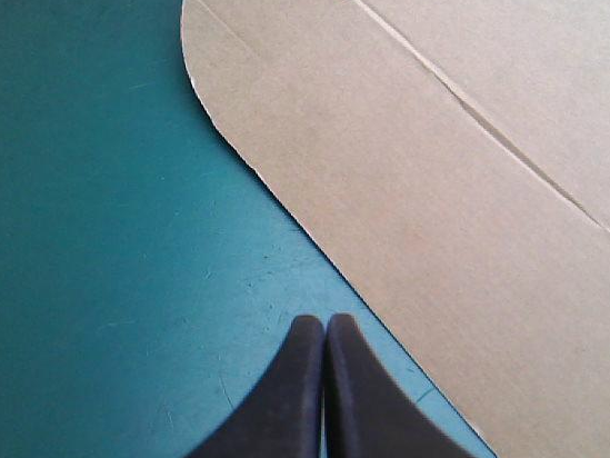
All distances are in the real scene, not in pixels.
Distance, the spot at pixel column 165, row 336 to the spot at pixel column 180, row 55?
160 millimeters.

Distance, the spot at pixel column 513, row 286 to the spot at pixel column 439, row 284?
35 millimeters.

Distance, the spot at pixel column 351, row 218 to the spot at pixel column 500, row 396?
104 millimeters.

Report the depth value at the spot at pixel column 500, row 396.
239 millimeters.

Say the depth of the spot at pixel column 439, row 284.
259 millimeters.

